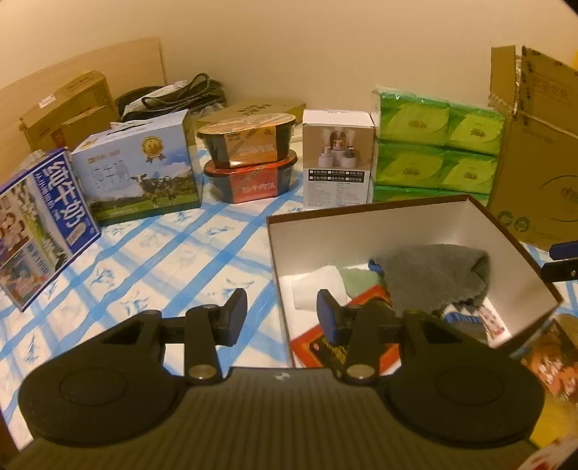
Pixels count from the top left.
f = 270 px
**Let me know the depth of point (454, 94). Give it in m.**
roughly 0.780 meters

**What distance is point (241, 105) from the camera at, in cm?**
roughly 108.2 centimeters

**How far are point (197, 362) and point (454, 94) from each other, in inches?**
roughly 44.4 inches

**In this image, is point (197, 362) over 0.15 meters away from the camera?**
no

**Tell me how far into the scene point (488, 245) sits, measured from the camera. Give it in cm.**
roughly 33.6 centimeters

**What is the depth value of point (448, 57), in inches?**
roughly 27.6 inches

